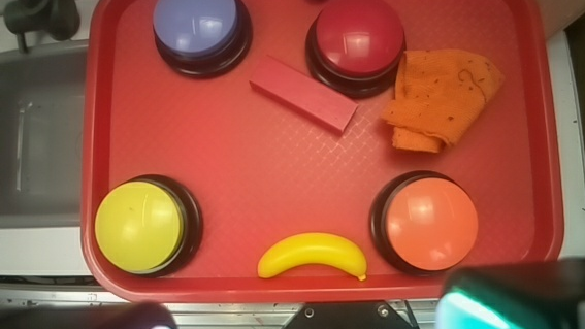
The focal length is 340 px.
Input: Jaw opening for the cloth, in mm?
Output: 78
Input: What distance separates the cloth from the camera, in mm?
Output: 284
